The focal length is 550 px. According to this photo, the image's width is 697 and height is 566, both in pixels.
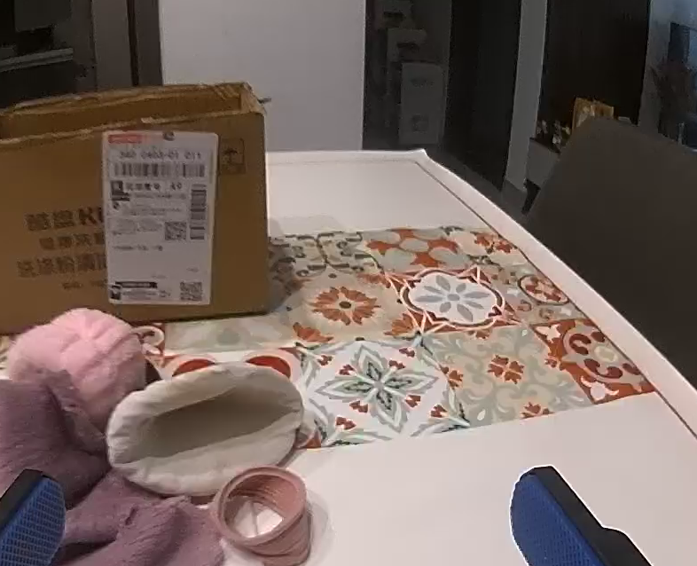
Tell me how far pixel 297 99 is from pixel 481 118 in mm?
1981

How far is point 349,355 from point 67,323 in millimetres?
182

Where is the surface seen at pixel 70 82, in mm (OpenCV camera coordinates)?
(-1703, -1288, 2951)

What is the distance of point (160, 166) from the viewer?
12.76 inches

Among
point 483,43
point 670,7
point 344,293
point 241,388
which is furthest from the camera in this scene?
point 483,43

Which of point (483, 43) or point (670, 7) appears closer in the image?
point (670, 7)

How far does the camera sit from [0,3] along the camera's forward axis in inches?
109.61

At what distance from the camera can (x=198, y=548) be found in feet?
0.68

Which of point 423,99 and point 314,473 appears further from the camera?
point 423,99

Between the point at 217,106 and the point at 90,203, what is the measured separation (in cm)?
16.8

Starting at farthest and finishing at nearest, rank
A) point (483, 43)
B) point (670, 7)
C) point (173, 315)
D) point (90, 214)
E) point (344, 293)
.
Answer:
point (483, 43) → point (670, 7) → point (344, 293) → point (173, 315) → point (90, 214)

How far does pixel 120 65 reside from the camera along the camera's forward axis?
4.810ft

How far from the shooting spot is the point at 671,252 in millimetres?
447

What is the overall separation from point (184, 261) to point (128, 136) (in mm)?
95

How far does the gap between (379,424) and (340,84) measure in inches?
54.77

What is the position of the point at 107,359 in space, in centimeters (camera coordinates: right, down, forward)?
(-11.7, 3.7, 24.6)

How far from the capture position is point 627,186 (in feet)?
1.71

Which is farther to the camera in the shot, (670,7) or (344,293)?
(670,7)

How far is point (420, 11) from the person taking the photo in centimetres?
352.9

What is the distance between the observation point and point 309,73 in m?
1.49

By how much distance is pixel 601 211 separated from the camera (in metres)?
0.55

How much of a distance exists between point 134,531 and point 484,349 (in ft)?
0.86

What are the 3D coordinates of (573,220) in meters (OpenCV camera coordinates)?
(0.256, -0.072, 0.582)
